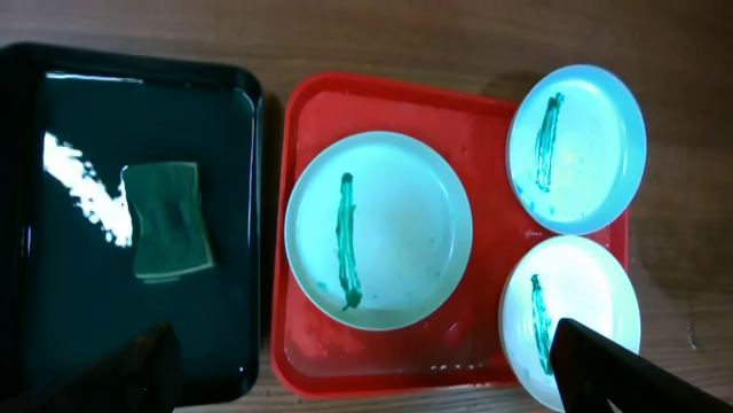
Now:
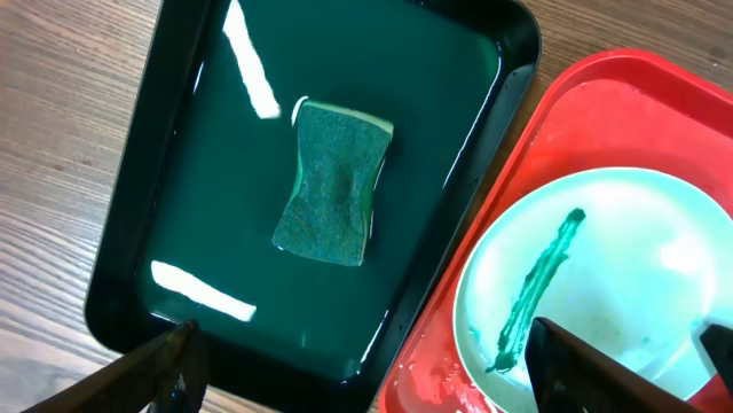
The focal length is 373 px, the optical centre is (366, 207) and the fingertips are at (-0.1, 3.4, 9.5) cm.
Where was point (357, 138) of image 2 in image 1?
[170, 177]
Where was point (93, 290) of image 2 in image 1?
out of view
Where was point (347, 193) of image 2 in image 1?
[180, 219]
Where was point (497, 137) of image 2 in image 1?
[263, 145]
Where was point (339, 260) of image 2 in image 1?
[192, 266]
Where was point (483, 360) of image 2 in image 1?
[338, 303]
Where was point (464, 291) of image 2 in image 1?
[298, 259]
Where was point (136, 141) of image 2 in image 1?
out of view
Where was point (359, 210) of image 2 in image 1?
[192, 226]
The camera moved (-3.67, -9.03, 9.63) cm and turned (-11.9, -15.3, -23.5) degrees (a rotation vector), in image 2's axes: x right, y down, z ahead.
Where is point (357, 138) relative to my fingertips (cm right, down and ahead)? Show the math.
In image 1: (170, 177)
Lens distortion: small
With the camera's turn undone = (170, 177) rotated by (11.9, 15.3, 23.5) degrees = (316, 50)
Shift in y = 50 - 138 = -88 px
Pixels from centre = 50 - 207 = -157 px
Depth = (focal length * move down - pixels from centre * move ahead) / shift = (373 * (-9.03) - (-157) * 9.63) / (-88) = (-3368.19 - (-1511.91)) / (-88) = -1856.28 / (-88) = 21.1 cm
Right of the camera = (x - centre x) * depth / focal length = (357 - 366) * 21.1 / 373 = -0.5 cm
Down from the camera = (y - centre y) * depth / focal length = (138 - 207) * 21.1 / 373 = -3.9 cm
Offset = (right, down, depth) - fingertips = (-0.5, -3.9, 21.1) - (-0.1, 3.4, 9.5) = (-0.4, -7.3, 11.6) cm
Between the fingers? no
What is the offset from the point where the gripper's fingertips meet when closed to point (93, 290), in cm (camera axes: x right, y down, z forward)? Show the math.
In image 1: out of view, so can't triangulate
Estimated depth ≈ 22.4 cm
Right of the camera ≈ -16.6 cm
Down from the camera ≈ 5.1 cm
Offset = (right, down, depth) - fingertips = (-16.6, 5.1, 22.4) - (-0.1, 3.4, 9.5) = (-16.5, 1.7, 12.9) cm
Between the fingers? no
